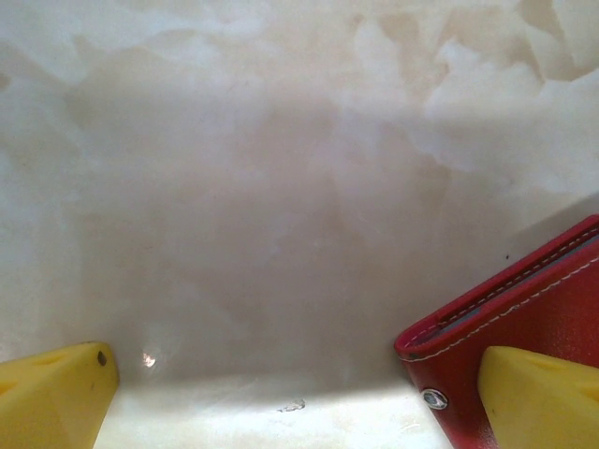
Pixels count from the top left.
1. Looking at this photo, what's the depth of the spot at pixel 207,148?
Depth: 3 in.
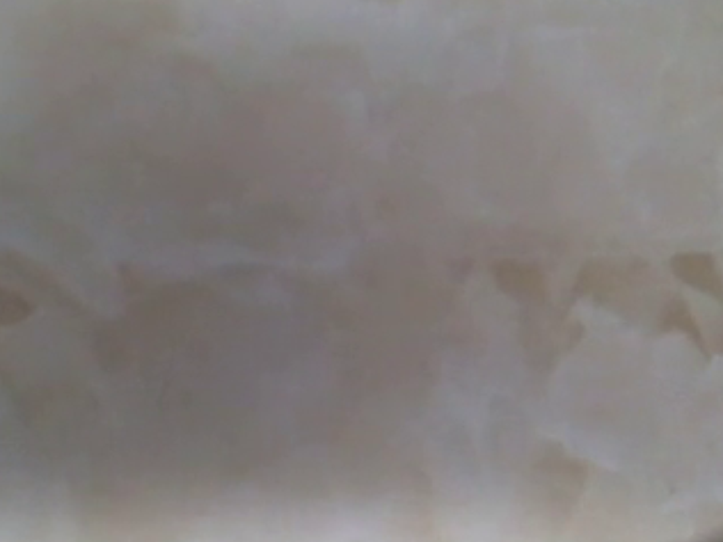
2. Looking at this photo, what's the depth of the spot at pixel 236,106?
Depth: 7 in.
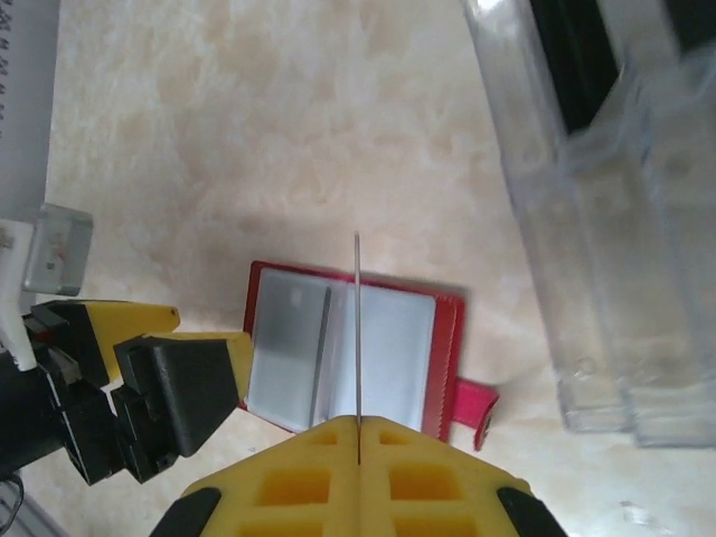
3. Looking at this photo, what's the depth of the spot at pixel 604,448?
Depth: 7 in.
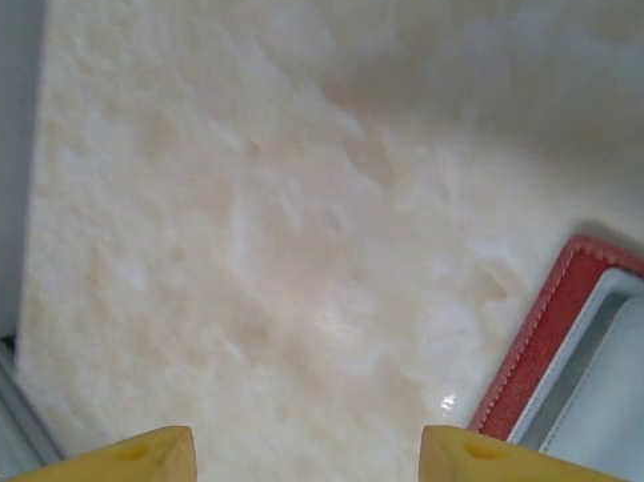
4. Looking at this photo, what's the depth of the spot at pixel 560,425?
Depth: 6 in.
